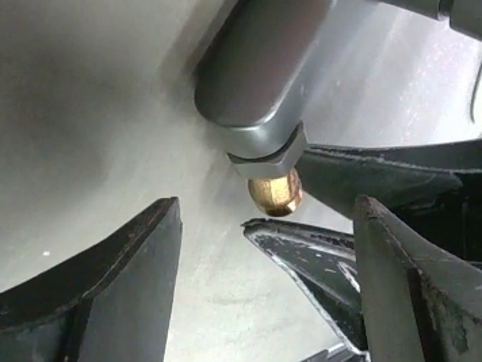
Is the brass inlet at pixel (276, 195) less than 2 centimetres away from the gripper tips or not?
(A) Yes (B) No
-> (B)
